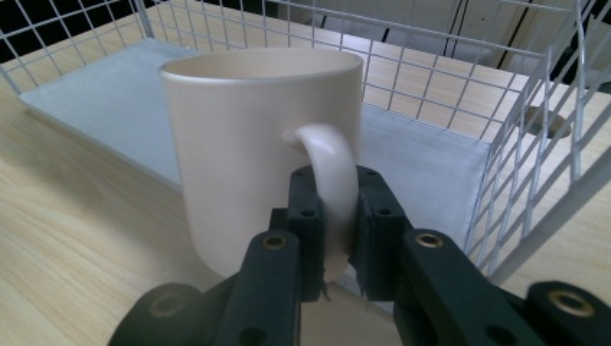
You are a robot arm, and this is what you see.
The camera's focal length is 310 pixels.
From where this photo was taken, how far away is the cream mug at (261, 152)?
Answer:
0.099 meters
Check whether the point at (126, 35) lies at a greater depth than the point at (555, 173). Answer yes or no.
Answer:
Yes
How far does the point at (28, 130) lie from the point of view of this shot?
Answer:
0.281 meters
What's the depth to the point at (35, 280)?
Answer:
0.181 meters
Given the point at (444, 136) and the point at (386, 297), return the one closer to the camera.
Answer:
The point at (386, 297)
